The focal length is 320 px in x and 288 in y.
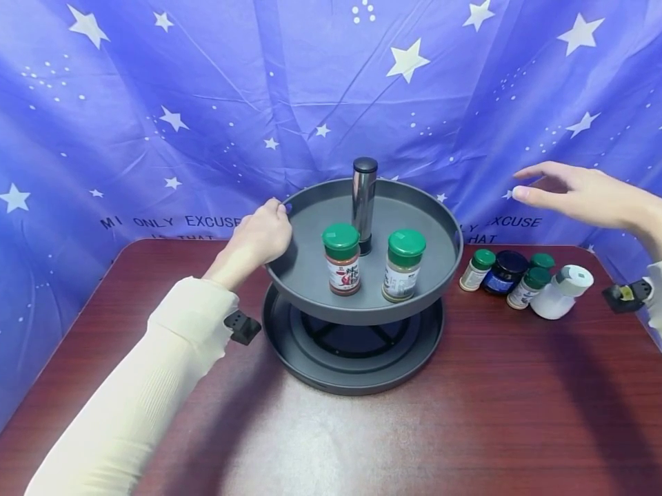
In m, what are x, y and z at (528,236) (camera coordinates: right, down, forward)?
(0.413, -0.028, 0.653)

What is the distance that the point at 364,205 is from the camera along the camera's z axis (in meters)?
0.360

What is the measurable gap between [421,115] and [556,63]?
0.193m

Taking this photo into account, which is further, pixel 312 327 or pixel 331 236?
pixel 312 327

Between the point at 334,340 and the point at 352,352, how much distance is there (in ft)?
0.120

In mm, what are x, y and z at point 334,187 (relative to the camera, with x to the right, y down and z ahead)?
(5, -104, 503)

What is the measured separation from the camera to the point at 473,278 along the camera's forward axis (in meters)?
0.573

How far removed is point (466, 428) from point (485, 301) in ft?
0.818

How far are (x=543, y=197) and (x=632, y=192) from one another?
0.242ft

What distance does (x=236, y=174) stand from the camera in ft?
1.831

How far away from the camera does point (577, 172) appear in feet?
1.064

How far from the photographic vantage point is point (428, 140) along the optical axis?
0.473m

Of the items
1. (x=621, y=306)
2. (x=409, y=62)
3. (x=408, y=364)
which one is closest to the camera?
(x=621, y=306)

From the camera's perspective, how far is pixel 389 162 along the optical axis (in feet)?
1.652

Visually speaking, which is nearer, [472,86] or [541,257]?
[472,86]

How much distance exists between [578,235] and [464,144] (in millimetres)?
378

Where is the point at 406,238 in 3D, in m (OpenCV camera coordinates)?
(0.072, -0.010, 0.308)

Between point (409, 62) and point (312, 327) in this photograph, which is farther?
point (312, 327)

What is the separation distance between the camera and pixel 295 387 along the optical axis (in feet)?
1.620

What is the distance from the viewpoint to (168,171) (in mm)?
586

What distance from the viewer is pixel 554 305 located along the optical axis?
0.535m

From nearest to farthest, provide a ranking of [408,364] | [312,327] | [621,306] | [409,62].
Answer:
[621,306] < [409,62] < [408,364] < [312,327]

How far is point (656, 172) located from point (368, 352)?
0.611 metres
